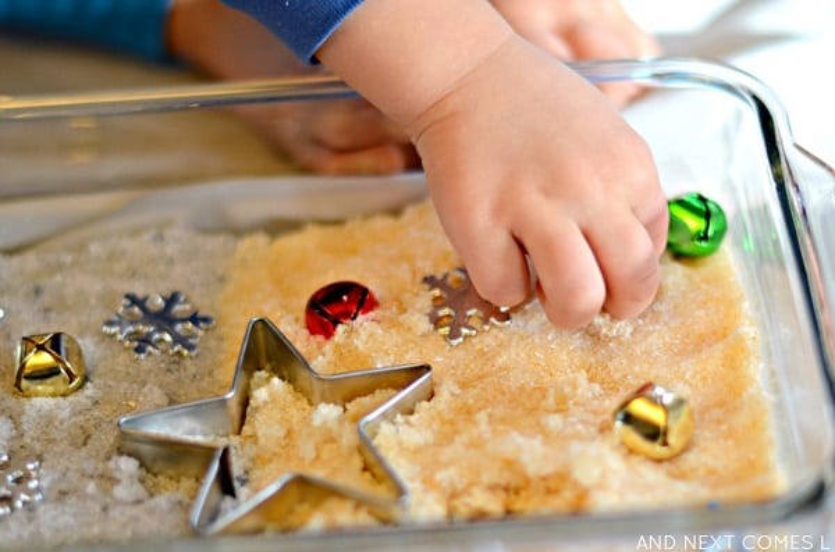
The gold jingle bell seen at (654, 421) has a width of 1.8 centimetres.
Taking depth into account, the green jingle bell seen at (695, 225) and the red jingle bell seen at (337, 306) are 9.7 centimetres apart.
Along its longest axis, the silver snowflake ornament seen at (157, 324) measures 2.9 centimetres.
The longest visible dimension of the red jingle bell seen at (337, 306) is 1.9 centimetres.
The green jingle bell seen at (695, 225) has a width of 1.7 centimetres.
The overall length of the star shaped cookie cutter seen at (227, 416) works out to 7.5 centimetres.
